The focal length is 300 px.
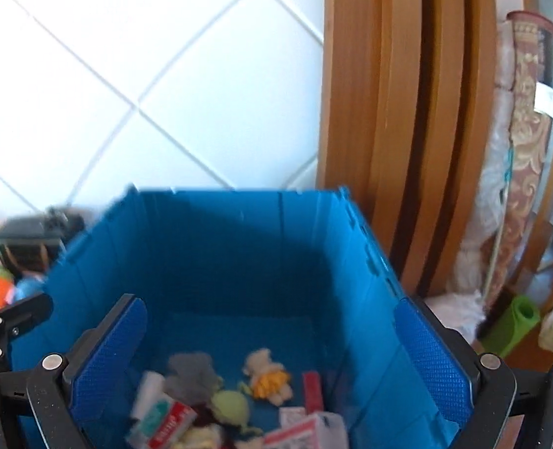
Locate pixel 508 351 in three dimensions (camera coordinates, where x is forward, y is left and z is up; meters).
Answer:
(0.844, -0.901, -0.508)

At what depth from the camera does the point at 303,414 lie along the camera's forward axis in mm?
415

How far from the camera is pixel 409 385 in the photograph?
0.207 m

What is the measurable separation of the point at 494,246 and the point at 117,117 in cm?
118.0

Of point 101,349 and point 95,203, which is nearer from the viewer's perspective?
point 101,349

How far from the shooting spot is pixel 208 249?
1.873 ft

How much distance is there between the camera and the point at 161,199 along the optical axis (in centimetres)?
53.1

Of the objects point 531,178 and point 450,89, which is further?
point 531,178

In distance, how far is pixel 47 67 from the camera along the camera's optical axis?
19.77 inches

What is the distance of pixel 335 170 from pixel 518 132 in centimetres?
64.4

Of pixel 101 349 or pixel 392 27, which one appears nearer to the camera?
pixel 101 349

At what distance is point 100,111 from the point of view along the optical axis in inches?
23.40

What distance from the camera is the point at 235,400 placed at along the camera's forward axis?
411 mm

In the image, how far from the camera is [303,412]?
419 millimetres

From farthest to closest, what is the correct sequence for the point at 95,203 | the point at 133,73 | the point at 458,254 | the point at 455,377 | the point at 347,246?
the point at 458,254, the point at 95,203, the point at 133,73, the point at 347,246, the point at 455,377

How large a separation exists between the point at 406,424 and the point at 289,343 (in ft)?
1.309

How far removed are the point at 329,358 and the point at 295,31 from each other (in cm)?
68.6

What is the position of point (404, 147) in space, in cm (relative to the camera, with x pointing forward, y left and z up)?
(63.6, -29.4, 17.3)

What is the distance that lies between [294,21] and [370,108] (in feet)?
0.901

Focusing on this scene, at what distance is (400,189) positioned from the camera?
27.09 inches

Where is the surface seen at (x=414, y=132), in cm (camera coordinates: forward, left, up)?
(65.7, -33.8, 22.1)

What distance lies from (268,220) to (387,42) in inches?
17.95

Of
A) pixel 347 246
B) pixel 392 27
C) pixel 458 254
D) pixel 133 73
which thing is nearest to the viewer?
pixel 347 246
